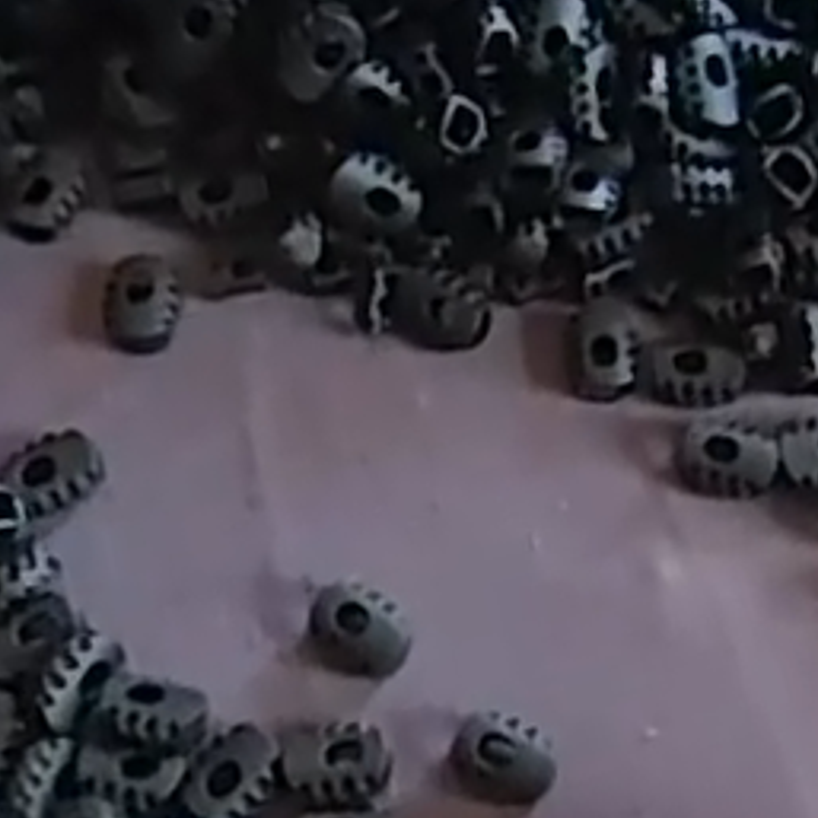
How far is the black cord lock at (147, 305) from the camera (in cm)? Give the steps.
Edges: (142, 253), (142, 357)
True size ≈ 2.4 cm
Size in the image = 357 - 253 = 104 px
Focal length ≈ 1780 px
Depth = focal length * true size / size in the image = 1780 * 2.4 / 104 = 41.1 cm
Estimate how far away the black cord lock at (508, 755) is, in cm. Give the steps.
Edges: (446, 761), (556, 761)
True size ≈ 2.3 cm
Size in the image = 556 - 446 = 110 px
Depth = focal length * true size / size in the image = 1780 * 2.3 / 110 = 37.2 cm
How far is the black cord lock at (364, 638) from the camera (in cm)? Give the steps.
Edges: (303, 638), (411, 638)
True size ≈ 2.3 cm
Size in the image = 411 - 303 = 108 px
Depth = focal length * true size / size in the image = 1780 * 2.3 / 108 = 37.9 cm
